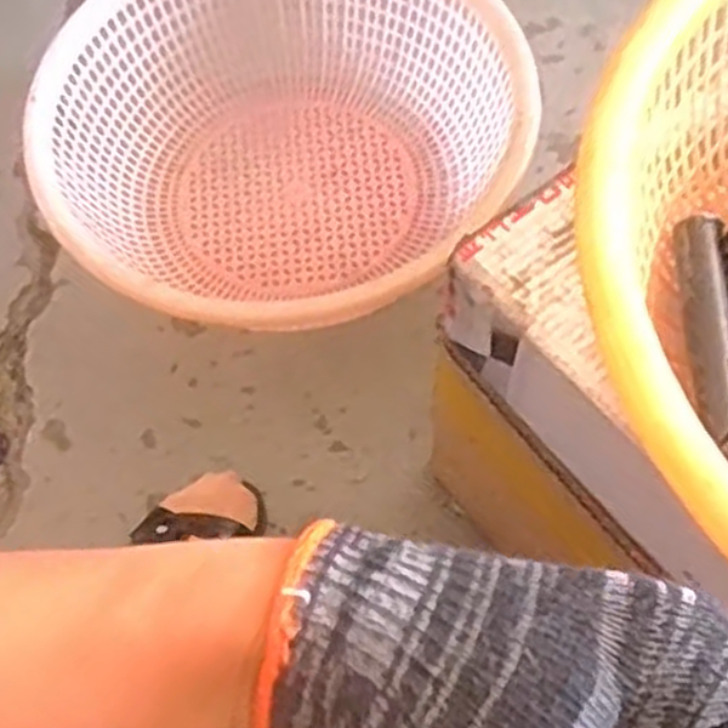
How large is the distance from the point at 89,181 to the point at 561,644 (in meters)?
0.728

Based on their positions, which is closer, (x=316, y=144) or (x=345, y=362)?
(x=345, y=362)

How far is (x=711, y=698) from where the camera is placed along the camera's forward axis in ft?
0.609

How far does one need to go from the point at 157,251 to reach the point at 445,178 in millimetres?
267

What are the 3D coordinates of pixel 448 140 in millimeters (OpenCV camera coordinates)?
(77, -204, 895)

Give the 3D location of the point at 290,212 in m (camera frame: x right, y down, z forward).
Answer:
(-0.067, -0.138, 0.895)

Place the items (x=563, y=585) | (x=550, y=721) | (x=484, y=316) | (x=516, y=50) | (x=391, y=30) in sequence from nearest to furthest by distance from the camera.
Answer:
1. (x=550, y=721)
2. (x=563, y=585)
3. (x=484, y=316)
4. (x=516, y=50)
5. (x=391, y=30)

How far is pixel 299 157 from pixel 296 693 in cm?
76.8

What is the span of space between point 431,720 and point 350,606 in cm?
2.9

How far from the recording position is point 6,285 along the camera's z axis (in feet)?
2.833

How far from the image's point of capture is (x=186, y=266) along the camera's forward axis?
2.861 feet

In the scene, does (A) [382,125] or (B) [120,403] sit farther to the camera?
(A) [382,125]

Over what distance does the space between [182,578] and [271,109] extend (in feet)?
2.614

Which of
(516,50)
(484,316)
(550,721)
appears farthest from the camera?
(516,50)

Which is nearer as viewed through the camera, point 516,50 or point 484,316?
point 484,316

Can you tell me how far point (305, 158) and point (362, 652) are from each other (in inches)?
30.21

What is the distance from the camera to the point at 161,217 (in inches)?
34.66

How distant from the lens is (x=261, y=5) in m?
0.930

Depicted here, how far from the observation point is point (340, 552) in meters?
0.211

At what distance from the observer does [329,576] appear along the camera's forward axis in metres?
0.205

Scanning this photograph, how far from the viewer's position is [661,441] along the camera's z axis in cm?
32.0

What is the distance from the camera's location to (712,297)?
439mm

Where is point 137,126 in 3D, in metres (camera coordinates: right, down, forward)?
(-0.206, -0.215, 0.893)
